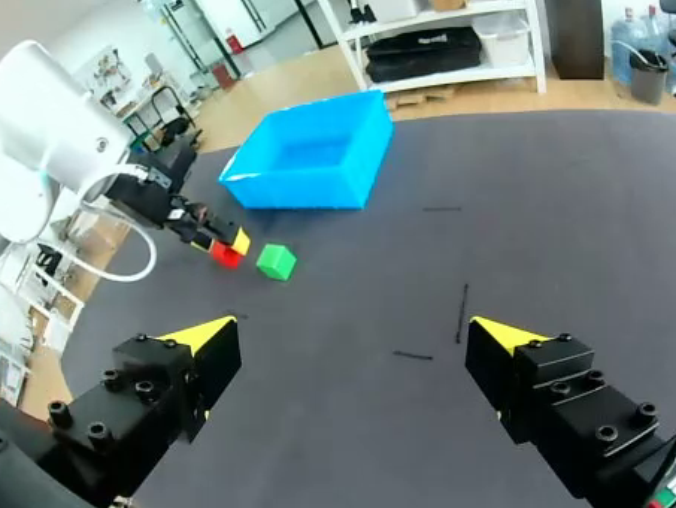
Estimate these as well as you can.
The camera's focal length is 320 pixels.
In the depth comparison of point (587, 241) and point (120, 289), the closer one is point (587, 241).
Of the pair point (218, 262) and point (227, 453), the one farther out is point (218, 262).
The estimated depth of point (455, 48) from the camera is 1.413 m.
The estimated depth of point (187, 256) from the camera is 0.504 m.
The actual distance between point (187, 256) and point (587, 241) is close to 0.564 m.
